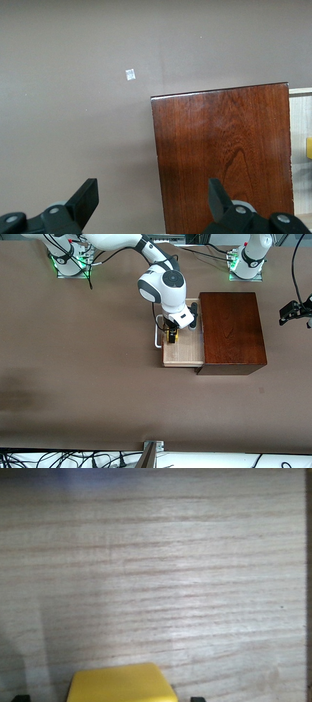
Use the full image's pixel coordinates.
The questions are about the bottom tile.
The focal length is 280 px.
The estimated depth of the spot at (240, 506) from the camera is 17 centimetres.
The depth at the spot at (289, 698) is 18 centimetres.
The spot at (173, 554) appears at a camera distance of 16 centimetres.
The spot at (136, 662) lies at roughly 16 centimetres from the camera.
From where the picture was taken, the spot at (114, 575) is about 16 centimetres away.
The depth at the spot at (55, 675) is 15 centimetres.
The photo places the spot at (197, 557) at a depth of 16 centimetres.
